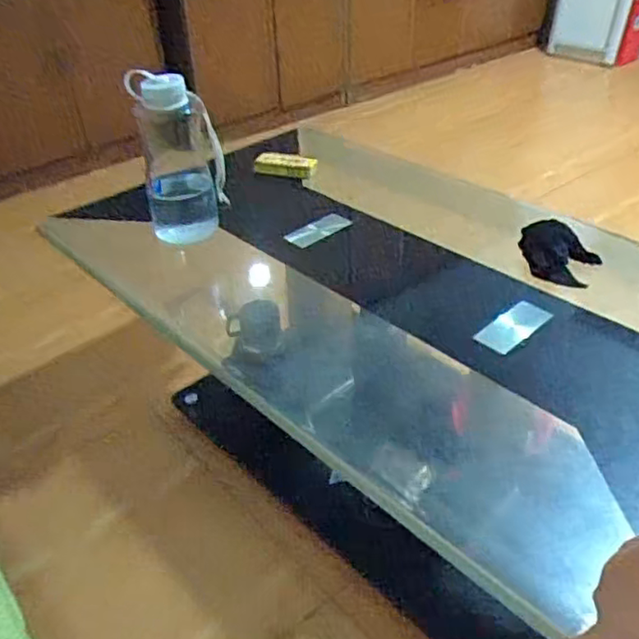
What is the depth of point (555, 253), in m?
1.012
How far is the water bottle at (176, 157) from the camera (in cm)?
109.0
